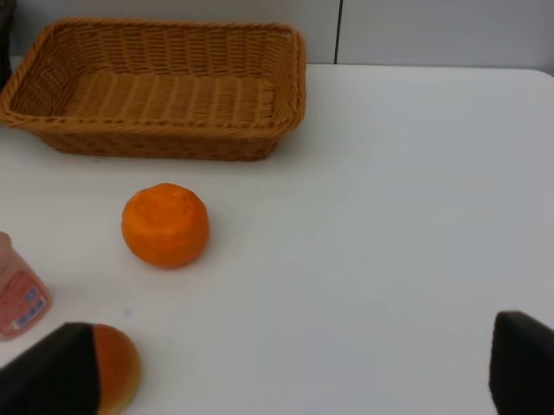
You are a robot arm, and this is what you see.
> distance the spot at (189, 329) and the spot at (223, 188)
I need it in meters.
about 0.157m
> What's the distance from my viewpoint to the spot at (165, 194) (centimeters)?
about 44.0cm
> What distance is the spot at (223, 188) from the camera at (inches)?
about 20.5in
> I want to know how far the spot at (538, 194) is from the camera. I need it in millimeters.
about 516mm
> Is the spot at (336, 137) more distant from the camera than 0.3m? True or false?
true
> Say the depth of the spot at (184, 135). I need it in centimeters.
about 48.2cm
